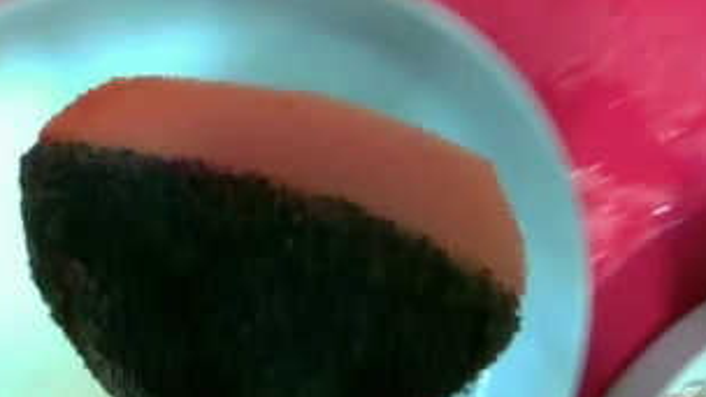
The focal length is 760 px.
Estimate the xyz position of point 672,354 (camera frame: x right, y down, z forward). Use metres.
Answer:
(0.087, 0.044, 0.230)

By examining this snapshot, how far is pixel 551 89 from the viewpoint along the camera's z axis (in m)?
0.18

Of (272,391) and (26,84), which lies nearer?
(272,391)

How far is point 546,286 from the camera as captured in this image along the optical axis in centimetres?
19.8

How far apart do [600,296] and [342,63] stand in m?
0.10

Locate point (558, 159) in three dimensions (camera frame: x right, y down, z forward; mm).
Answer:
(47, -9, 190)

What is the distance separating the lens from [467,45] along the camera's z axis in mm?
168

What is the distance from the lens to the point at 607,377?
228mm

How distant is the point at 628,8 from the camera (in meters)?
0.19

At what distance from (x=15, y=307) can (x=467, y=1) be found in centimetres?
11.0

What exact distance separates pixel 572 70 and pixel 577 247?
0.144 ft

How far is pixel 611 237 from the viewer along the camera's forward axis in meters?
0.21

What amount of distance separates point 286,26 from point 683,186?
125 mm

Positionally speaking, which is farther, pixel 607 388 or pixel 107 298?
pixel 607 388

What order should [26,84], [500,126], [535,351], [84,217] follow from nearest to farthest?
[84,217] < [26,84] < [500,126] < [535,351]

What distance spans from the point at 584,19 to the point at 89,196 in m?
0.14

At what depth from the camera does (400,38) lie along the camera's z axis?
0.16 metres

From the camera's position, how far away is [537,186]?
18.7cm

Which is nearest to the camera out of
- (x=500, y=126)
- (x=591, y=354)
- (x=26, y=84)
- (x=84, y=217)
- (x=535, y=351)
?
(x=84, y=217)

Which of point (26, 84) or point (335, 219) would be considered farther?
point (26, 84)

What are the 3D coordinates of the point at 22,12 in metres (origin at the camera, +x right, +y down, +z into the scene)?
(-0.055, -0.031, 0.119)

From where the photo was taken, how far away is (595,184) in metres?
0.20
